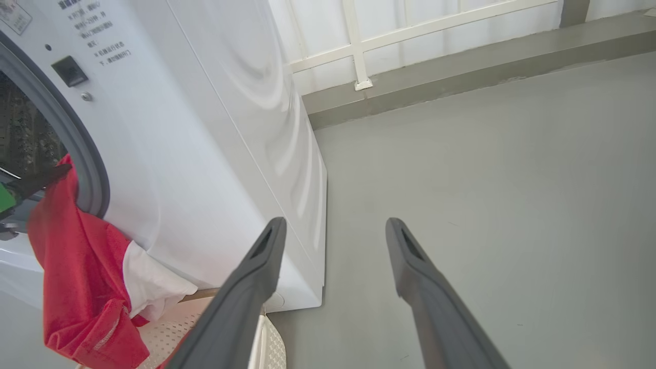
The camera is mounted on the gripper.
What depth would a depth sensor at the camera report for the washing machine at 205,132? -> 0.239 meters
What depth would a depth sensor at the camera report for point 279,175? -> 0.398 meters
What depth would a depth sensor at the camera report for point 190,231? -> 0.333 meters
What depth would a depth sensor at the camera report for point 424,200? -> 0.642 meters
What depth would a depth sensor at the camera report for point 505,334? -> 0.392 meters
